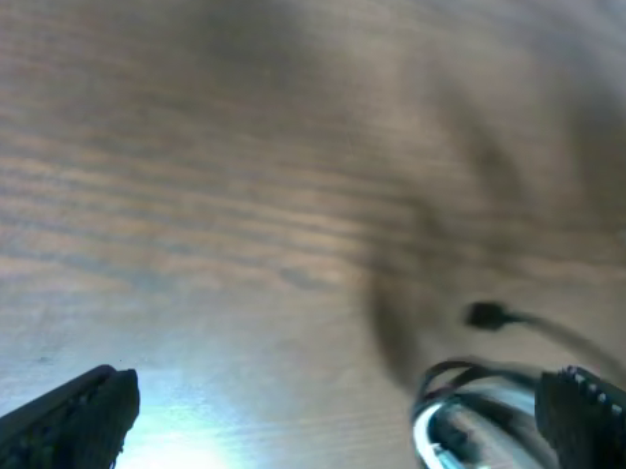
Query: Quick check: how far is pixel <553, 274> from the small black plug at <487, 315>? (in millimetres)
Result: 75
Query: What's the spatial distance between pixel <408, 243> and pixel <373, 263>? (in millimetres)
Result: 31
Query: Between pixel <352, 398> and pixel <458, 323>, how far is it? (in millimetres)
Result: 94
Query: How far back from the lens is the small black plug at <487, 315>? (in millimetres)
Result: 320
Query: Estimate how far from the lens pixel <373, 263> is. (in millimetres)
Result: 289
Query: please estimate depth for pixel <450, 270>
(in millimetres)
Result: 310
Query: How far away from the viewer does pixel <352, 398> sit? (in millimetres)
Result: 279
